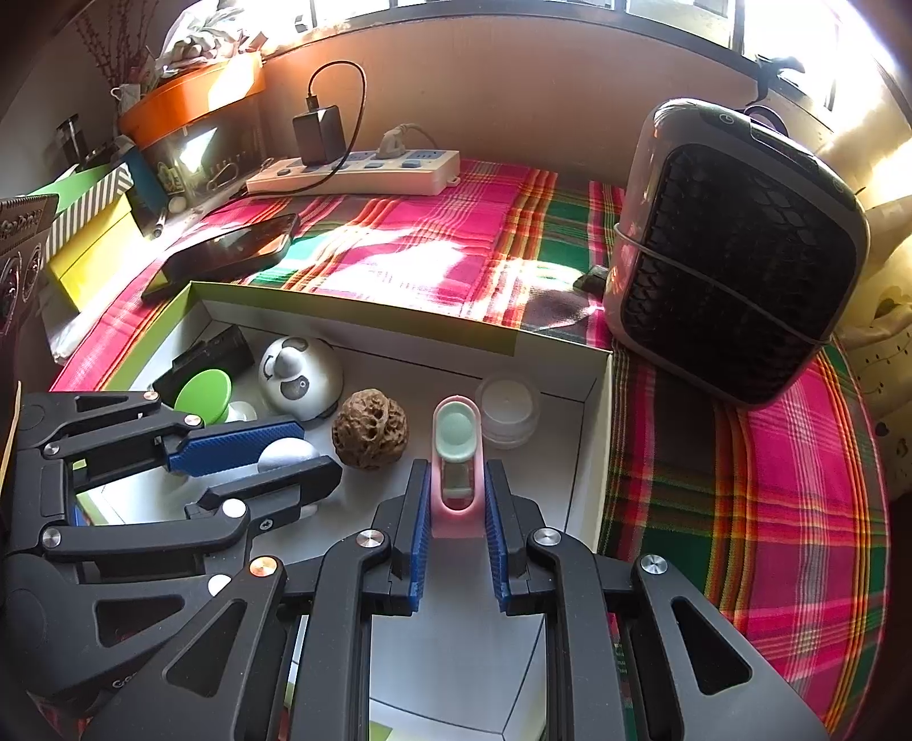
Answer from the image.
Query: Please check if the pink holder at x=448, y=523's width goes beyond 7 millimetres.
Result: yes
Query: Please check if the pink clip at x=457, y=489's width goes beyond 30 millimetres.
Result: no
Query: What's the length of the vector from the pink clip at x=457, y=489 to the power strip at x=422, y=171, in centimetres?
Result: 27.7
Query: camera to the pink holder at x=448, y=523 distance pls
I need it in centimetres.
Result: 10.4
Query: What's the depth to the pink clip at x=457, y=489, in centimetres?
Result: 10.9
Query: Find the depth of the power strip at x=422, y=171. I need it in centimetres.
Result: 27.2
